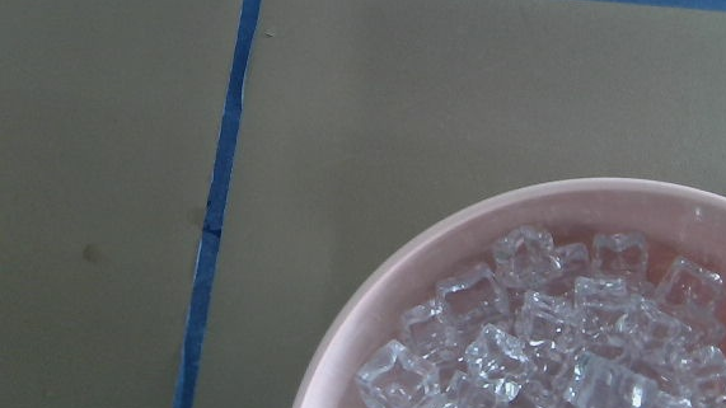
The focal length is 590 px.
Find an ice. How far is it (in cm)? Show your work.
Position in the image: (397, 381)
Edge pixels: (367, 363), (430, 406)
Size in pixels = sqrt((430 - 367)**2 + (406 - 363)**2) = 76 px
Physical size ~ 2.9 cm
Distance = focal length * physical size / size in pixels = 590 * 2.9 / 76 = 22.5 cm
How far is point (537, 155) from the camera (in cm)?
28.2
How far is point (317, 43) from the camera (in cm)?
30.0
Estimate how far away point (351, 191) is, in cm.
29.0
